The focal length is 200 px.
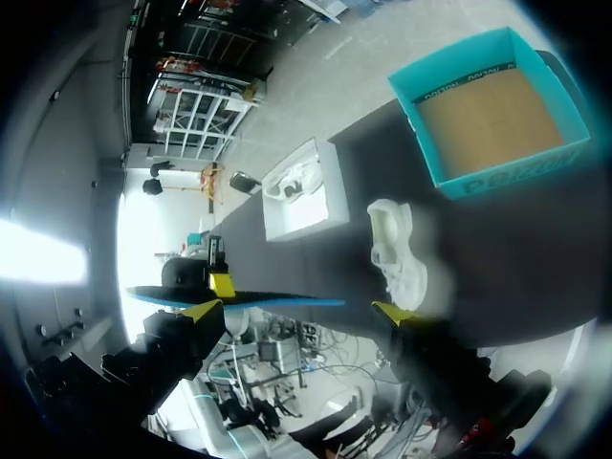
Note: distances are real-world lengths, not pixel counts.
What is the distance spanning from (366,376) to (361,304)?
1.348 meters

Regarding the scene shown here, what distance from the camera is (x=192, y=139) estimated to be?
13.623 feet

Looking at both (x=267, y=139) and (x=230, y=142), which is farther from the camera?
(x=230, y=142)

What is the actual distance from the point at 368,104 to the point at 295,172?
4.150 feet

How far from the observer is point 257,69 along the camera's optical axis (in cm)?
316.9

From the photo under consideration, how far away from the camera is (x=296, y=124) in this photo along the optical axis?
2204 mm

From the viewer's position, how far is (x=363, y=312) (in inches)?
22.84

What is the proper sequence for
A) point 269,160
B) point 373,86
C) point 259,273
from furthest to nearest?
point 269,160 → point 373,86 → point 259,273

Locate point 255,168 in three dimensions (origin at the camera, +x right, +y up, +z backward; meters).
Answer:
(-0.691, 0.997, -3.036)

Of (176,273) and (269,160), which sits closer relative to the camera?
(176,273)

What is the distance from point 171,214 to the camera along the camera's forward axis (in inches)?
159.42

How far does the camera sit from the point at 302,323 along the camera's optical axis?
2019 mm

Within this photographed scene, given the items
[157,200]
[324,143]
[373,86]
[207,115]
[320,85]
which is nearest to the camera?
[324,143]

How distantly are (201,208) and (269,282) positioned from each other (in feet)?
13.994

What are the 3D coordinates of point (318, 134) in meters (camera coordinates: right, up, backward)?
(0.199, 1.007, -1.911)

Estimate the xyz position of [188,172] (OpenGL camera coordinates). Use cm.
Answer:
(-282.2, 151.3, -445.0)

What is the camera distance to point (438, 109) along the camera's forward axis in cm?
35.6

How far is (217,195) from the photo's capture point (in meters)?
4.794

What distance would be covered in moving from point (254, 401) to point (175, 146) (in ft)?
18.281

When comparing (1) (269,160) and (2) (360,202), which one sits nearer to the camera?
(2) (360,202)

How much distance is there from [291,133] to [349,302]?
2.226 meters

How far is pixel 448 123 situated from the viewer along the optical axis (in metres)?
0.343

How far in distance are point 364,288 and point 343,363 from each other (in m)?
1.491
